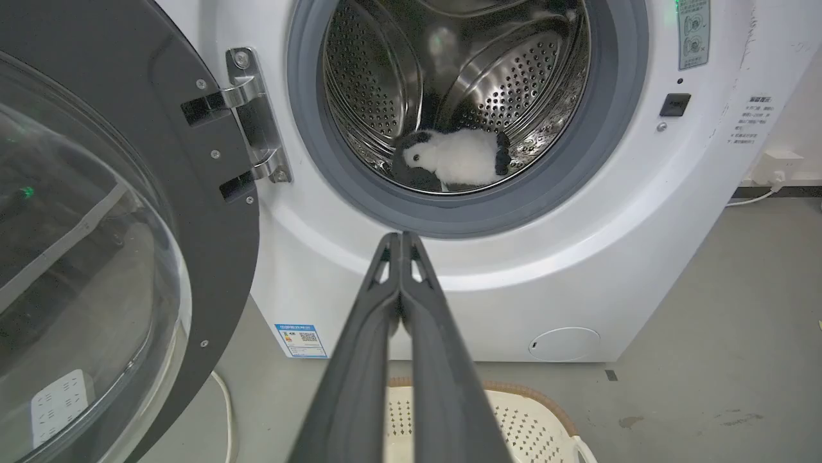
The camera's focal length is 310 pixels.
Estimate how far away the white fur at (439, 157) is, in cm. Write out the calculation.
Physical size ≈ 16.1 cm
Edge pixels: (404, 157), (495, 157)
Apparent size = 495 − 404 = 91 px
Depth = focal length × physical size ÷ apparent size = 310 × 16.1 ÷ 91 = 54.8 cm
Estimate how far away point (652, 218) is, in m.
0.35
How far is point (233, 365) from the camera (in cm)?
62.0
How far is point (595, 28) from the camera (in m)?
0.27
